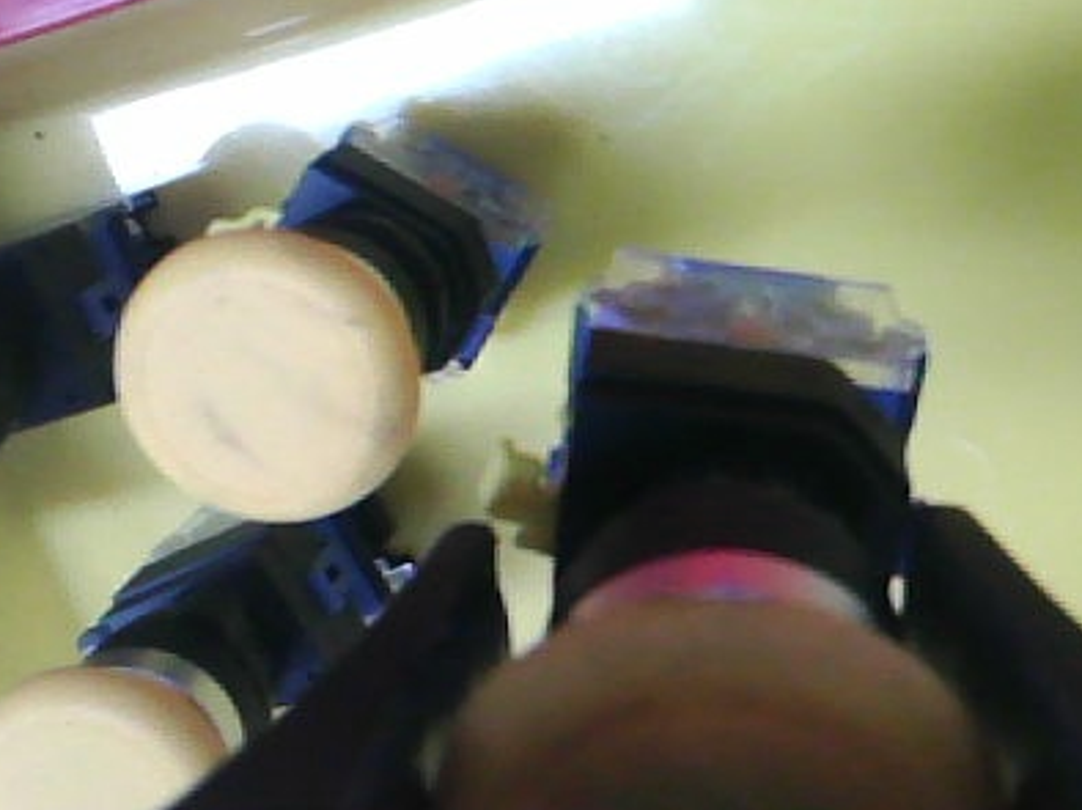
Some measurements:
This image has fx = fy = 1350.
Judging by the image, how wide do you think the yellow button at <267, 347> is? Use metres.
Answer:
0.037
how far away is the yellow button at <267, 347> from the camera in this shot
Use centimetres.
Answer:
16.3
